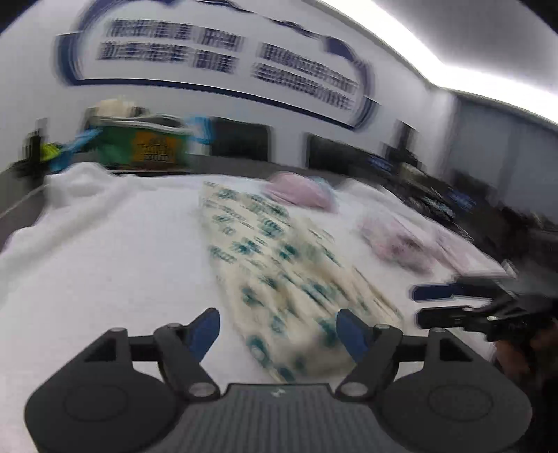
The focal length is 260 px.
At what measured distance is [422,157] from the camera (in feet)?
13.139

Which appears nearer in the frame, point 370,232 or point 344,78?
point 370,232

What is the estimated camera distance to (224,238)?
327 mm

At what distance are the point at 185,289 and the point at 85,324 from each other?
113 millimetres

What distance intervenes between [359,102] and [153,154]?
3405 millimetres

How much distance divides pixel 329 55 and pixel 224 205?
10.754ft

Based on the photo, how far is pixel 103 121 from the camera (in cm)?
51.2

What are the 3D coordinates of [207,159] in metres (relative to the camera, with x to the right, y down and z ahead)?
(-0.286, -0.374, 0.969)

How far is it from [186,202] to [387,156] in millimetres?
3352

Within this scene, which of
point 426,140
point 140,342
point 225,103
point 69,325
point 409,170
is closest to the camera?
point 140,342

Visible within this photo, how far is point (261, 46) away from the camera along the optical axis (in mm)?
2158

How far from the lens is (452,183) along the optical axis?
2.379m

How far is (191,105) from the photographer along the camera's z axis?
2.222 metres

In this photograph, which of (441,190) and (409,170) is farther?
(441,190)

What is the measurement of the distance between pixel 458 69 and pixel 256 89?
10.938 feet

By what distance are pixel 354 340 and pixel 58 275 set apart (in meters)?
0.292

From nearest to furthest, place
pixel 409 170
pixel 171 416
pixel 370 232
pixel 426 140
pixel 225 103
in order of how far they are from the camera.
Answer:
pixel 171 416 → pixel 370 232 → pixel 409 170 → pixel 225 103 → pixel 426 140

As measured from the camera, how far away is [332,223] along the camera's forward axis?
0.565 m

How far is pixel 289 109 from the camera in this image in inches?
108.09

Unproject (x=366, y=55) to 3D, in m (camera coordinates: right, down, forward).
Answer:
(1.209, -2.742, 2.681)

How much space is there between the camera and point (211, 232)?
0.350 meters

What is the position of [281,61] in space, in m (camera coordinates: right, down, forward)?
(0.026, -2.158, 2.346)
